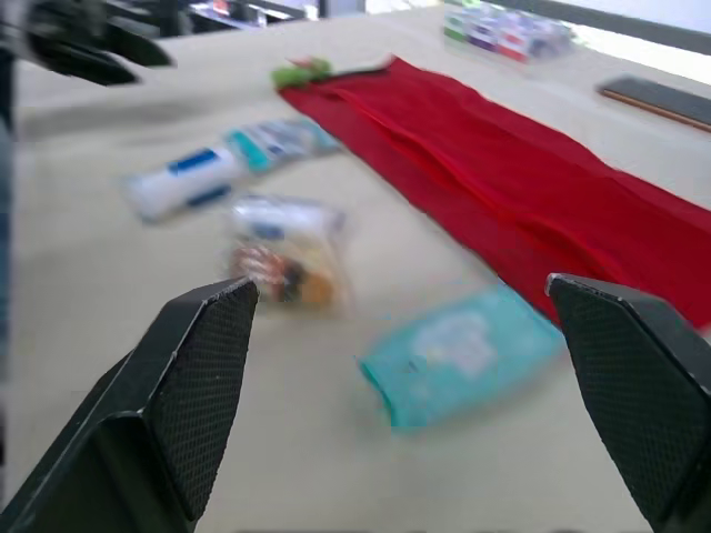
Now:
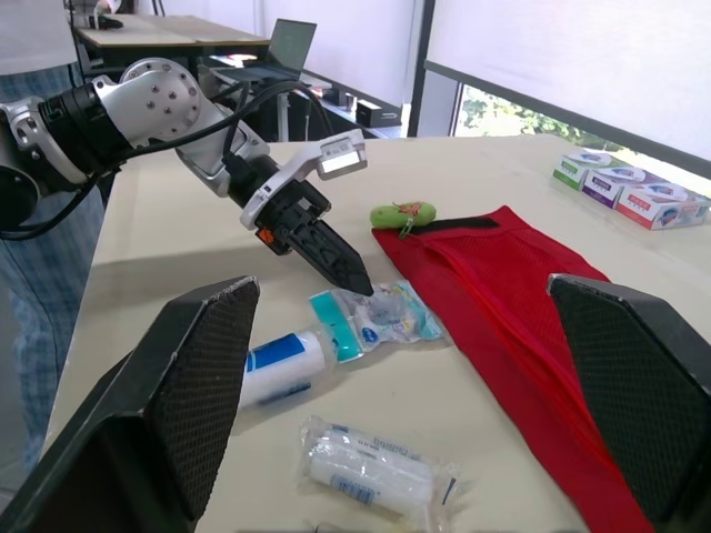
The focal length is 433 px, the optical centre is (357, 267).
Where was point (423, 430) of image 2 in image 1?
[324, 201]
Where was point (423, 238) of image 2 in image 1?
[321, 86]
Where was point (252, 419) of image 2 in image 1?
[185, 217]
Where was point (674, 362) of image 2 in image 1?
on the gripper
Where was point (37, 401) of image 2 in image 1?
out of view
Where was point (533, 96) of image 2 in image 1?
out of view
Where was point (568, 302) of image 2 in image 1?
on the gripper
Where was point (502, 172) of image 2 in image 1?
[398, 37]
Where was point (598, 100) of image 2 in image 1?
out of view
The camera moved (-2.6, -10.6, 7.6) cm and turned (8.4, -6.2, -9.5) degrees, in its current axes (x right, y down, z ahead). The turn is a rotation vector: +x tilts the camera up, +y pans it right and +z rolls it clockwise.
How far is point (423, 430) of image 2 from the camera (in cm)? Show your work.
Same point in image 1: (324, 201)
Lens distortion: small
Without the rotation = (324, 201) rotated by (-8.4, 6.2, 9.5) degrees = (377, 264)
Disparity in y = 264 - 430 = -166 px
Pixels from centre = 264 - 267 = -3 px
Depth = (focal length * move down - pixels from centre * move ahead) / disparity = (433 * (-10.6) - (-3) * 7.6) / (-166) = (-4589.8 - (-22.8)) / (-166) = -4567 / (-166) = 27.5 cm
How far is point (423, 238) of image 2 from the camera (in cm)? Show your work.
Same point in image 1: (321, 86)
Lens distortion: small
Without the rotation = (321, 86) rotated by (-8.4, 6.2, 9.5) degrees = (392, 157)
Disparity in y = 157 - 238 = -81 px
Pixels from centre = 157 - 267 = -110 px
Depth = (focal length * move down - pixels from centre * move ahead) / disparity = (433 * (-10.6) - (-110) * 7.6) / (-81) = (-4589.8 - (-836)) / (-81) = -3753.8 / (-81) = 46.3 cm
